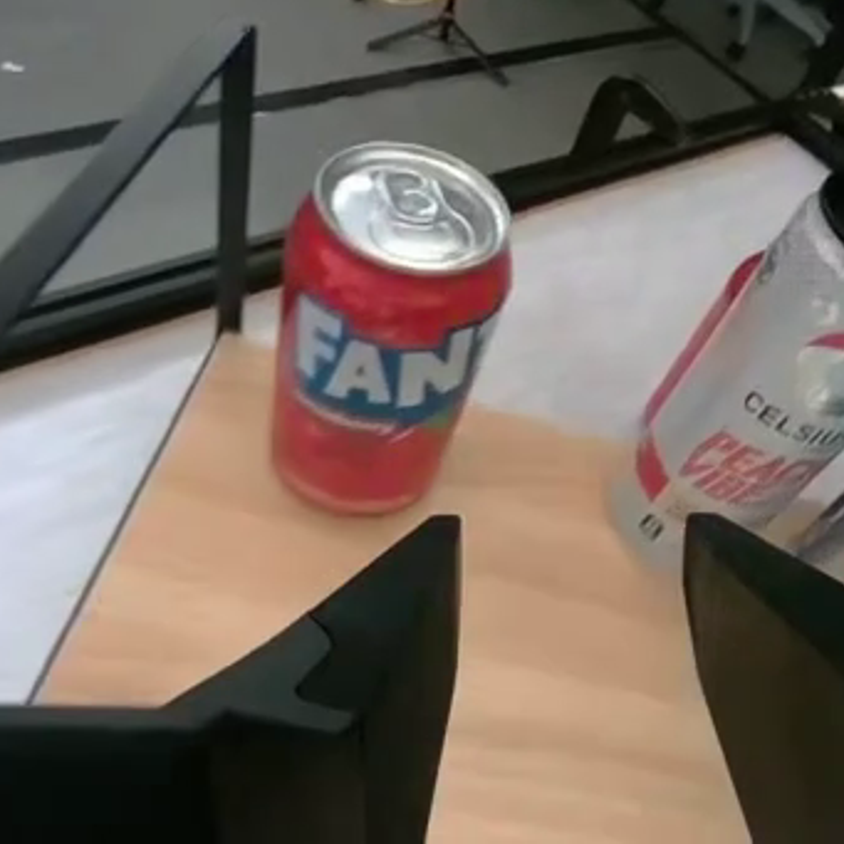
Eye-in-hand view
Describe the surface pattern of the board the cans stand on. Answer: light wood grain
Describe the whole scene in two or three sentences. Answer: Two black gripper jaws reach over a light wooden board holding a red Fanta can and a mostly white and silver Celsius can, with part of another object at the right edge. The board sits on a white surface with a black frame along its edge. Behind it is a grey floor with dark lines and the legs of a black stand.
Am I right that the red Fanta can at pixel column 394, row 327 is wider than 10 centimeters? Answer: No.
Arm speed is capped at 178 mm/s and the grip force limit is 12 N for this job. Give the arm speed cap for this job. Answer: 178 mm/s
Quick one: depth of the red Fanta can at pixel column 394, row 327? Answer: 21.3 centimeters from the camera.
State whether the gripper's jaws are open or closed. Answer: open
I'm curious how long the red Fanta can at pixel column 394, row 327 is. Answer: 12.4 centimeters or so.
